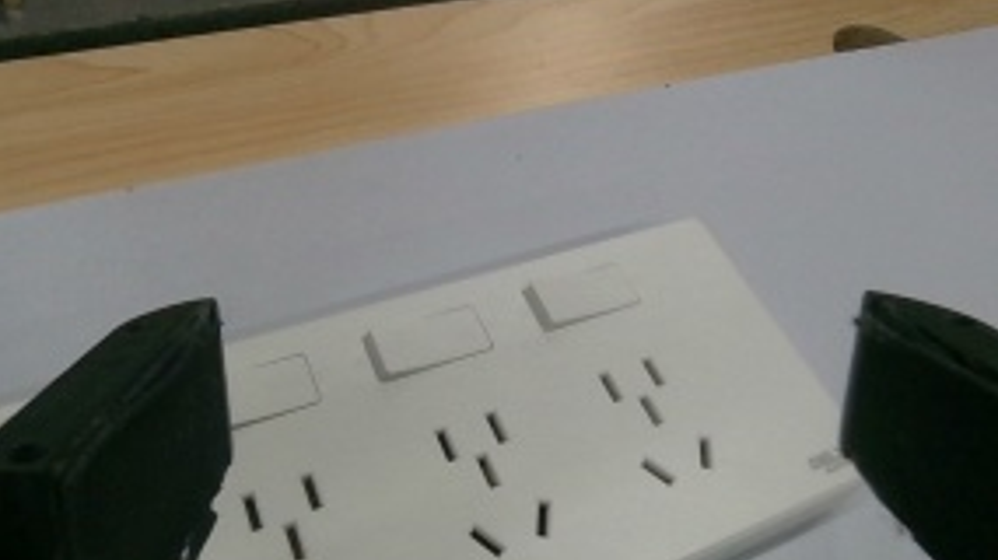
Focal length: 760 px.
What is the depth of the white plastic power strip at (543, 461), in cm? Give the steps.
Real span ≈ 15.3 cm
Edge pixels: (206, 555), (820, 385)
Span in the image = sqrt((820 - 206)^2 + (555 - 385)^2) = 637 px
Depth = focal length * real span / span in the image = 760 * 15.3 / 637 = 18.3 cm
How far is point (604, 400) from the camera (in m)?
0.184
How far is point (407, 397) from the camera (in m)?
0.178
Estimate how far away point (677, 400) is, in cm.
18.7
